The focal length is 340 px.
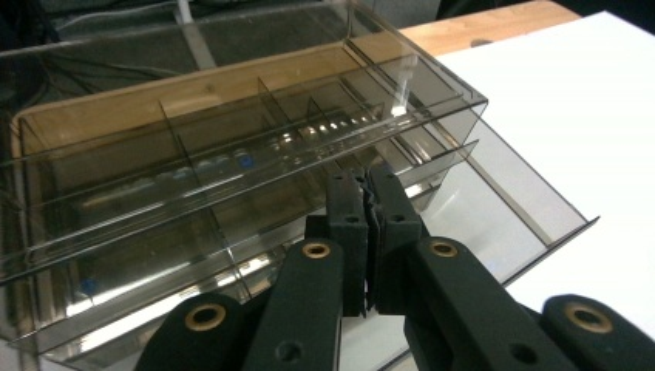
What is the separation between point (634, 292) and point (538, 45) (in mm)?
342

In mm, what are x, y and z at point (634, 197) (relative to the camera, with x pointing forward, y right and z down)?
(295, 272, 10)

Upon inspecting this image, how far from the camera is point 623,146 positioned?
0.337 meters

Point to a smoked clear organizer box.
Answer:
(232, 155)

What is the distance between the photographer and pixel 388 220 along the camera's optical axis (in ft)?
0.258

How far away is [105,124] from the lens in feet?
0.706

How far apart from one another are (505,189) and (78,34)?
1.790 metres

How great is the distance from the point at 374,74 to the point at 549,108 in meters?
0.236

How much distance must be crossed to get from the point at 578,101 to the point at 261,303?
44.6 cm

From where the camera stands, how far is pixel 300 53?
250mm

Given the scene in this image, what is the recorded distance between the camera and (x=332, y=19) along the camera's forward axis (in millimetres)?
243

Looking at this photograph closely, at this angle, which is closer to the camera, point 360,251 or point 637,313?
point 360,251

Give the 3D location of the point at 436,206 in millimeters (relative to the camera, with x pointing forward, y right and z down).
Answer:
(265, 86, 16)

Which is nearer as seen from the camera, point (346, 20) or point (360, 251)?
point (360, 251)

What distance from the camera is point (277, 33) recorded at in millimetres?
231

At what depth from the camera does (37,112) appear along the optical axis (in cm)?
19.1

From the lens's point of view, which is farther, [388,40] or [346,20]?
[346,20]

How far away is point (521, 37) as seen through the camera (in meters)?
0.452
